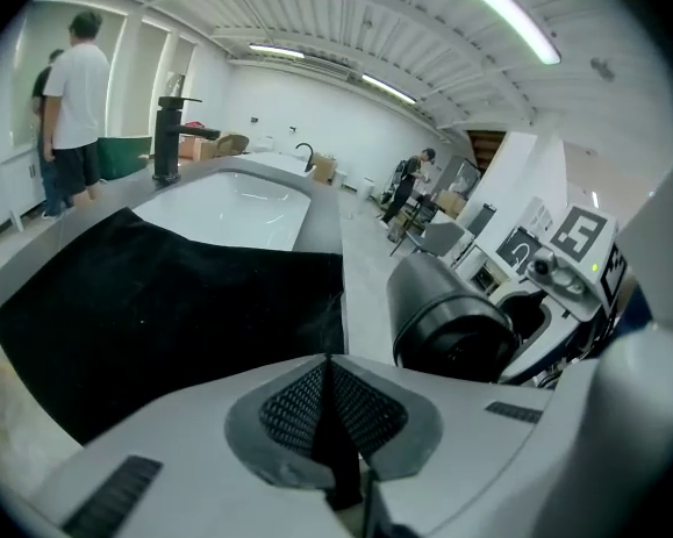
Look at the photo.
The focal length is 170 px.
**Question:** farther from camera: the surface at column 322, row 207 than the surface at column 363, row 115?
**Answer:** no

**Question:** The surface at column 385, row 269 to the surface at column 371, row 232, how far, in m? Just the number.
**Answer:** 0.98

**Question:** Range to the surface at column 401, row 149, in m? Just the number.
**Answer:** 4.10

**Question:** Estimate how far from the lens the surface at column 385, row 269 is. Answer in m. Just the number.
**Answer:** 2.14

